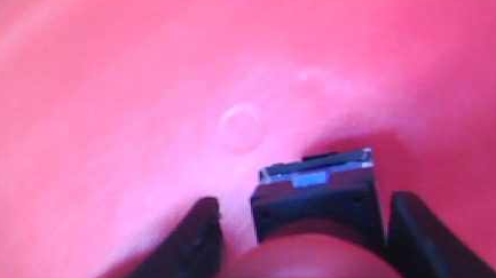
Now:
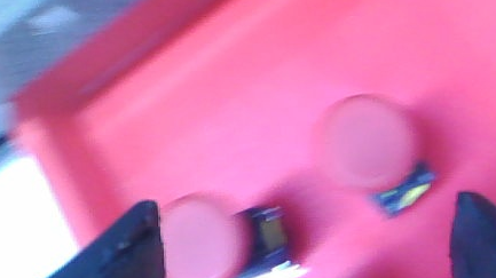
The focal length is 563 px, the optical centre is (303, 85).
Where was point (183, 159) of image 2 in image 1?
[25, 173]
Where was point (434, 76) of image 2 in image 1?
[412, 42]
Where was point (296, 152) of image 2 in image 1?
[194, 166]
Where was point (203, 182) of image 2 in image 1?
[55, 210]
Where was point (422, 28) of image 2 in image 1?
out of view
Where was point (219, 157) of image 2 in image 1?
[77, 171]
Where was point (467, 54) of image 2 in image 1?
[468, 4]
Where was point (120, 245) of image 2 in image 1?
on the gripper
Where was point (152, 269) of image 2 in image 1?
on the gripper
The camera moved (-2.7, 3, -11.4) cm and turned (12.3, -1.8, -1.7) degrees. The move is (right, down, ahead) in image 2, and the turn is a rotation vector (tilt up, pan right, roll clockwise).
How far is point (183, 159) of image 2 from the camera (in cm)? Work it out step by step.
Same point in image 1: (25, 173)
Lens distortion: small
Without the rotation = (25, 173) rotated by (-12.3, 1.8, 1.7) degrees = (27, 292)
Parallax in x = 27 - 183 = -156 px
Pixels from centre = 27 - 303 = -276 px
Depth = (focal length * move right - pixels from centre * move ahead) / parallax = (563 * (-2.7) - (-276) * (-11.4)) / (-156) = (-1520.1 - 3146.4) / (-156) = -4666.5 / (-156) = 29.9 cm
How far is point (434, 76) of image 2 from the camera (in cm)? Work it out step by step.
Same point in image 1: (412, 42)
Lens distortion: small
Without the rotation = (412, 42) rotated by (-12.3, 1.8, 1.7) degrees = (431, 167)
Parallax in y = 167 - 76 = 91 px
Pixels from centre = 167 - 85 = 82 px
Depth = (focal length * move down - pixels from centre * move ahead) / parallax = (563 * 3 - 82 * (-11.4)) / 91 = (1689 - (-934.8)) / 91 = 2623.8 / 91 = 28.8 cm
